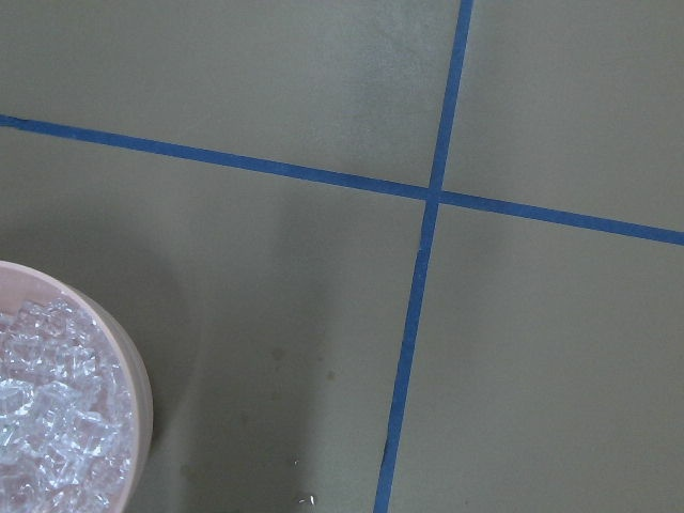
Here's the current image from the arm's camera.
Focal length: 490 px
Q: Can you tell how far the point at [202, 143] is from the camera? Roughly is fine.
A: It's about 39 centimetres away.
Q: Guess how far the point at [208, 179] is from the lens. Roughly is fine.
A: Somewhere near 39 centimetres.
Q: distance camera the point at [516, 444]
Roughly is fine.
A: It's about 36 centimetres away.
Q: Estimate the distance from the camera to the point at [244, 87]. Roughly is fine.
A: 40 centimetres or so.
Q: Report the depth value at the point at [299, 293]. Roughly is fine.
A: It's roughly 38 centimetres from the lens.
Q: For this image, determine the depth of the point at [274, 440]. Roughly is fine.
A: I'd estimate 36 centimetres.
